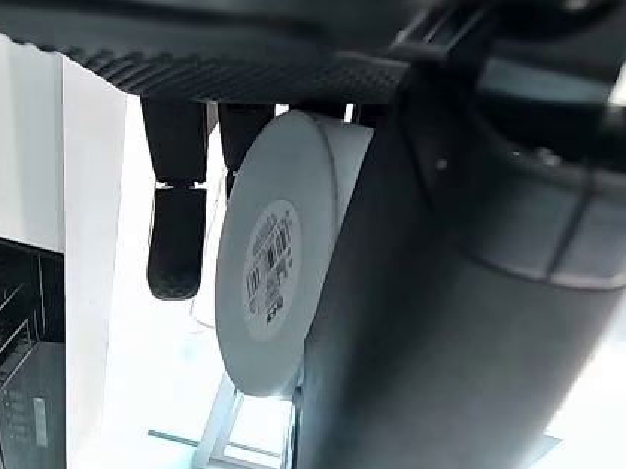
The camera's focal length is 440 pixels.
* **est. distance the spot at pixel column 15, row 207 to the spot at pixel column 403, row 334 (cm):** 41.1
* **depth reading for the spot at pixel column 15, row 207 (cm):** 36.6
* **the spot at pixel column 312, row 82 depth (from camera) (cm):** 8.5
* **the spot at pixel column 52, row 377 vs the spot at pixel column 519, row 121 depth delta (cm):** 45.8
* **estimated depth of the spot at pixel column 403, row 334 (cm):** 5.2
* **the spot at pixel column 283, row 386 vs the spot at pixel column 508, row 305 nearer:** spot at pixel column 508, row 305
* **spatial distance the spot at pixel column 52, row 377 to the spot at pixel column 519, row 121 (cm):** 59.0
